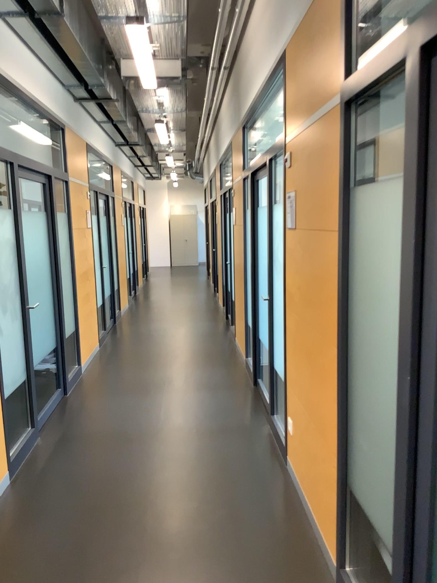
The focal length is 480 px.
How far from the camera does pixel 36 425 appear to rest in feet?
12.1

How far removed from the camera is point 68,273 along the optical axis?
4.65 m

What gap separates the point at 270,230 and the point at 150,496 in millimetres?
2345

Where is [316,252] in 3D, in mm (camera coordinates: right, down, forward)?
(477, -156, 2332)

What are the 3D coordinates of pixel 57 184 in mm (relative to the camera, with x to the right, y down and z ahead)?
(-1468, -919, 4410)

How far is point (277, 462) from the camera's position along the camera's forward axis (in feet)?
10.6

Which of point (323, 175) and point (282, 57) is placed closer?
point (323, 175)

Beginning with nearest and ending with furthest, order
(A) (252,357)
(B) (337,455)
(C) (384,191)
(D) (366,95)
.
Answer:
(C) (384,191) < (D) (366,95) < (B) (337,455) < (A) (252,357)

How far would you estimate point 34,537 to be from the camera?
2.51m

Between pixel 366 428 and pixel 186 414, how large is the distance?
2.50m

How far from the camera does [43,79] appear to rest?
4.14 meters

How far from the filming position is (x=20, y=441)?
10.5 feet

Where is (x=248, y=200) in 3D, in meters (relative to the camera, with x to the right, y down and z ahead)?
(0.29, -0.81, 4.63)

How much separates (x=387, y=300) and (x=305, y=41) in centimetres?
151

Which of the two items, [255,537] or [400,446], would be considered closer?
[400,446]

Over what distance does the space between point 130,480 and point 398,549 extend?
1.99 meters

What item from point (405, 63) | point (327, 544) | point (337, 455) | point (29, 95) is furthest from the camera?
point (29, 95)

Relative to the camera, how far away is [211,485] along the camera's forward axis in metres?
2.99

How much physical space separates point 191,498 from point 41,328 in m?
2.02

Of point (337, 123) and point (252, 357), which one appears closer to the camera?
point (337, 123)

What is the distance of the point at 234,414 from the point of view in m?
4.08

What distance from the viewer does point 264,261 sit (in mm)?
4379

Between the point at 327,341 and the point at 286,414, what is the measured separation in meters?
1.00
